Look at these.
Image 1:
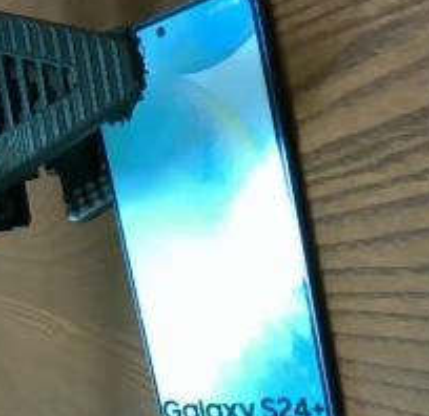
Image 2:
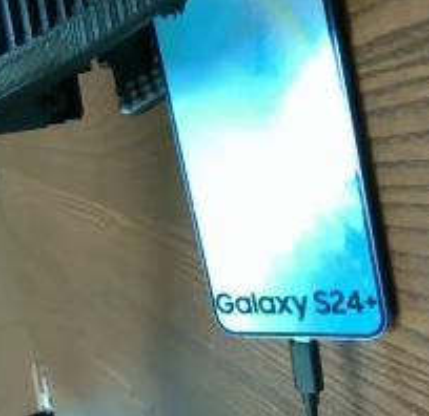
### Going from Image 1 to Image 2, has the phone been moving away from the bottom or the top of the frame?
The bottom

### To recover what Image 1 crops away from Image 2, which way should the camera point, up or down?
Down

